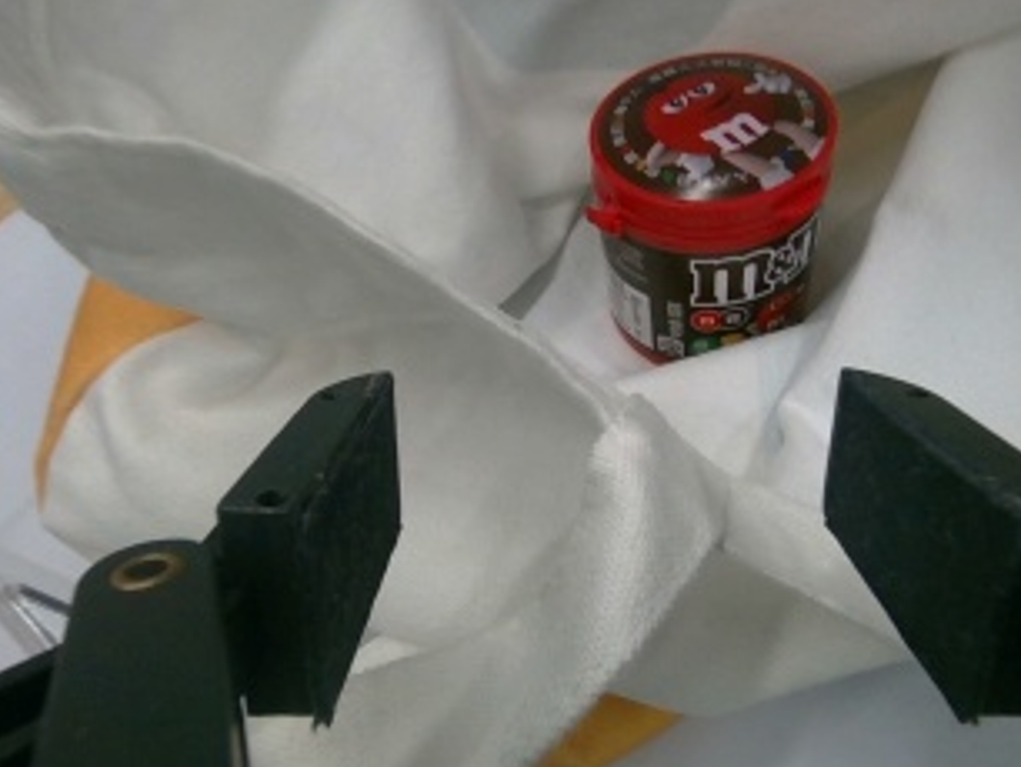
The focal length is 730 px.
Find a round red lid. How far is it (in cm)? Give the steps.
Position in the image: (715, 125)
Opposite edges: (592, 153), (829, 153)
Apparent size = 829 − 592 = 237 px
Actual size ≈ 5.9 cm
Distance = focal length × actual size / apparent size = 730 × 5.9 / 237 = 18.2 cm
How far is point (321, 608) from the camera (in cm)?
7.2
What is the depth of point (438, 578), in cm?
15.5
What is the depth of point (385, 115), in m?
0.222
